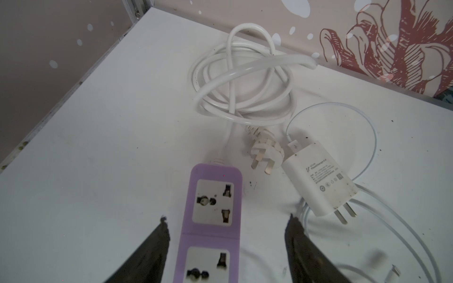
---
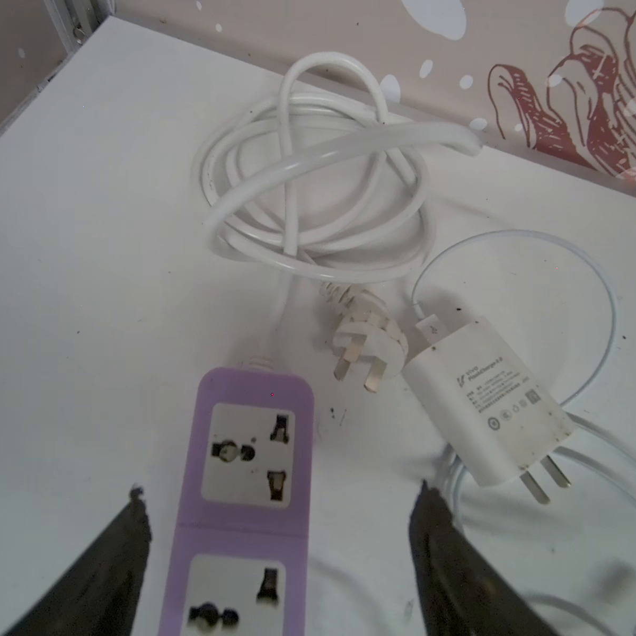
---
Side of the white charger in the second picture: right.
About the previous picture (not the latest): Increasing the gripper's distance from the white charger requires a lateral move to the left.
